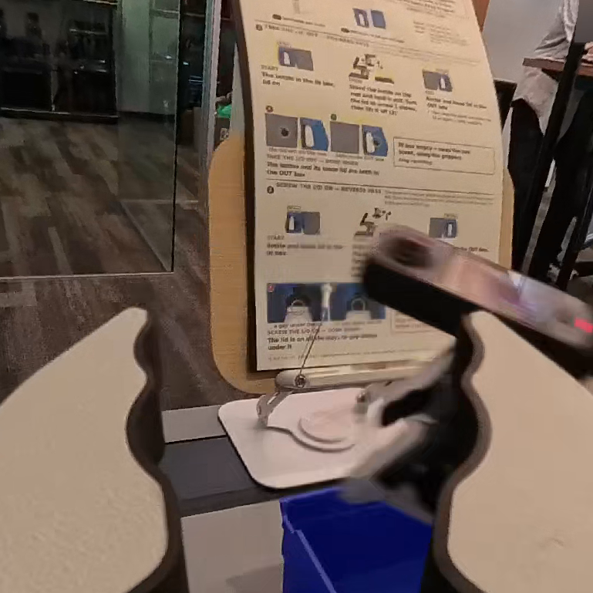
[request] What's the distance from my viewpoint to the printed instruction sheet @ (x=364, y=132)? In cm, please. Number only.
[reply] 60.7
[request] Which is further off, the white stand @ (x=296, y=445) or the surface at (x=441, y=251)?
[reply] white stand @ (x=296, y=445)
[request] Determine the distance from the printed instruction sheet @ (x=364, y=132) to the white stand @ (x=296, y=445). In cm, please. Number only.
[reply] 34.5
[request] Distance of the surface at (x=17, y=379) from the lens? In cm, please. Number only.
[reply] 207.3
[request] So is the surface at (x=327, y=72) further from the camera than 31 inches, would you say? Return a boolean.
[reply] False
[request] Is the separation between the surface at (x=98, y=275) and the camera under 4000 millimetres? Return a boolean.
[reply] True
